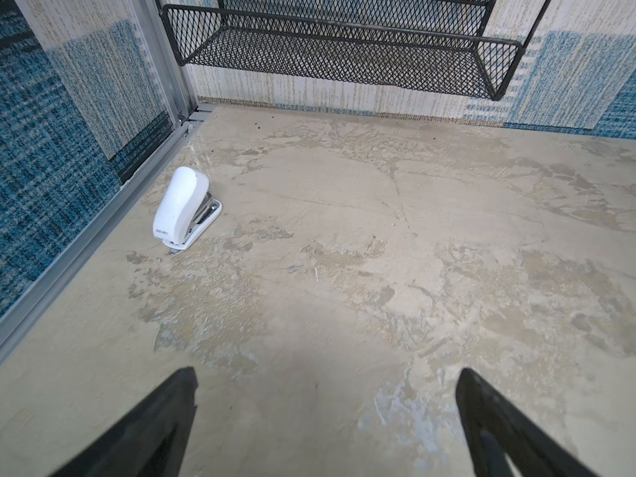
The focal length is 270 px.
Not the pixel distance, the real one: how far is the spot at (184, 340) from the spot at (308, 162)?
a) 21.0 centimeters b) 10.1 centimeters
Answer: a
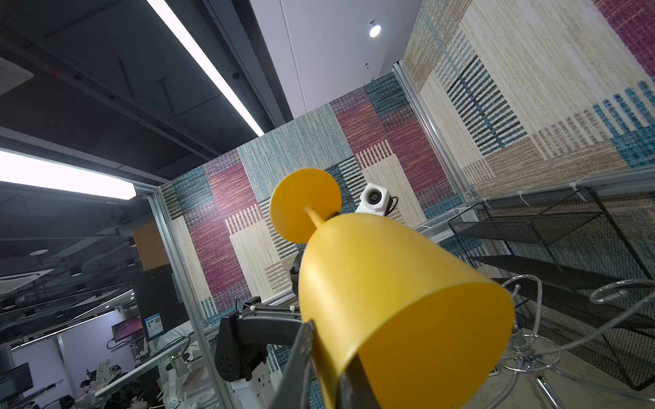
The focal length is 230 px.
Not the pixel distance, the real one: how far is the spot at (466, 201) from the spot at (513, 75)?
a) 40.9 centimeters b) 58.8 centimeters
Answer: a
